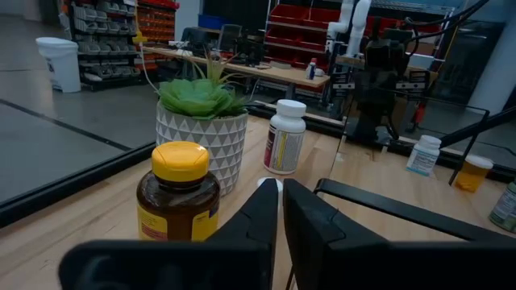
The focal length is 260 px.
Q: Which way is the yellow cap at <180, 156>, left or right of the gripper jaws?
A: Left
Q: How far is it from the fingertips to the white bottle at <287, 127>?
A: 13.8 in
Q: In gripper-forward terms, how far away is the yellow cap at <180, 156> from the tips?
A: 3.8 in
